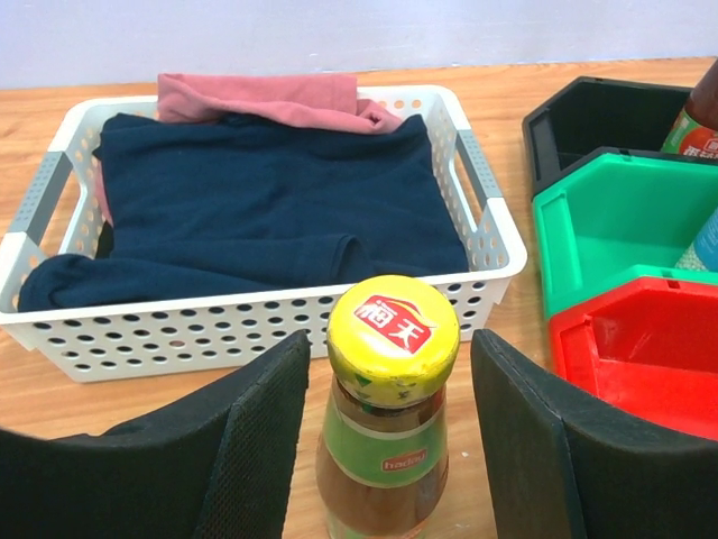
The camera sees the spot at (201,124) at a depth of 0.37 m.
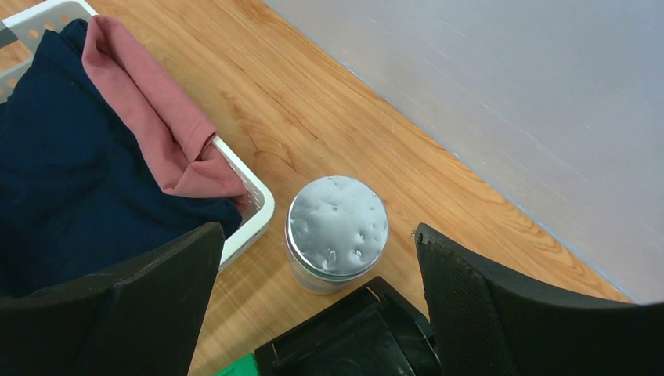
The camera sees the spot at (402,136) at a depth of 0.38 m.
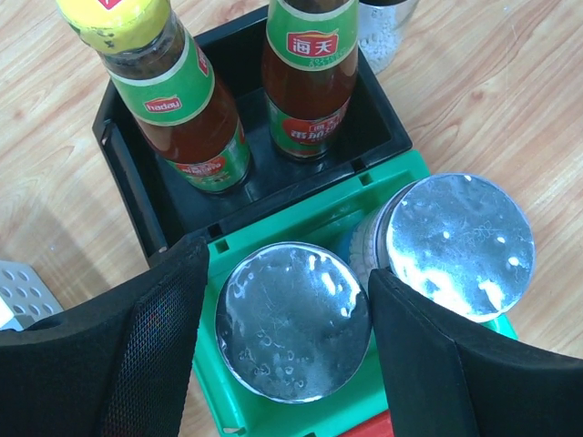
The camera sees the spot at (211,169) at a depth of 0.24 m.
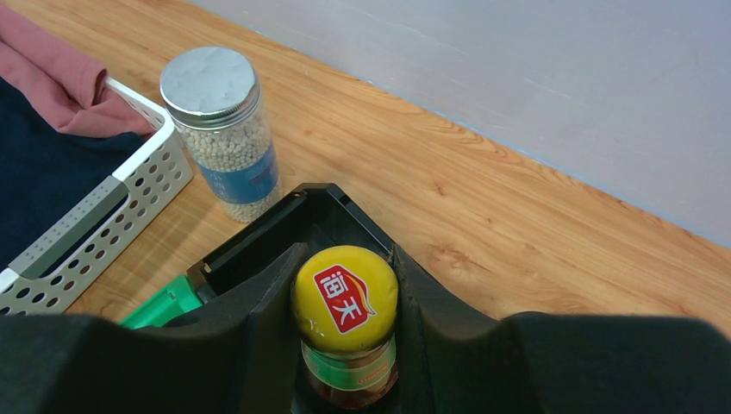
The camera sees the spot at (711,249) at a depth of 0.36 m.
